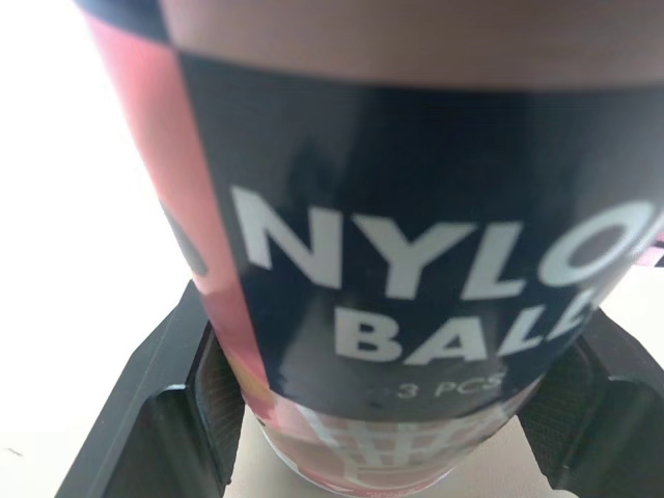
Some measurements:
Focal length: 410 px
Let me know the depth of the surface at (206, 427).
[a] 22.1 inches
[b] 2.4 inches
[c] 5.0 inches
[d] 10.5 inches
b
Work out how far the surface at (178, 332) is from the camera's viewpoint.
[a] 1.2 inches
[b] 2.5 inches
b
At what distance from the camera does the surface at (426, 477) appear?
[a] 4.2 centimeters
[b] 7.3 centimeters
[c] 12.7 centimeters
b
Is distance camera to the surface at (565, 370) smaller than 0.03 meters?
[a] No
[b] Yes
a
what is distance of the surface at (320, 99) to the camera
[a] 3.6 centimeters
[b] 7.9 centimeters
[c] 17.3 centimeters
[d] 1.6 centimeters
a
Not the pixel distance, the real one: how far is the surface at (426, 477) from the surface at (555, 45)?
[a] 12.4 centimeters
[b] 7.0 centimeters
b
